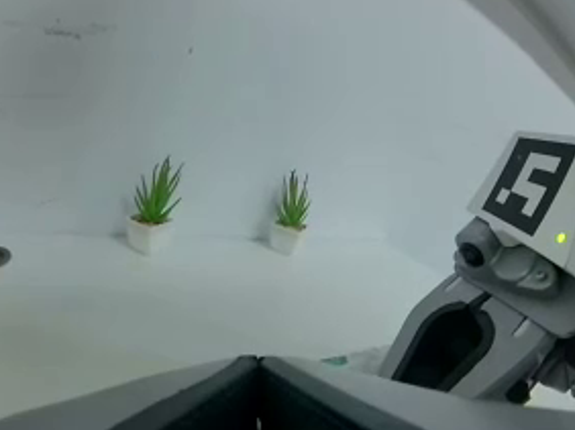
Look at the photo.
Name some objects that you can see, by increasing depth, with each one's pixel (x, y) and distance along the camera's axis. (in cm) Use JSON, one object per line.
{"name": "potted green plant", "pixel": [155, 198], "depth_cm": 40.5}
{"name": "potted green plant", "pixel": [292, 206], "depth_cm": 50.1}

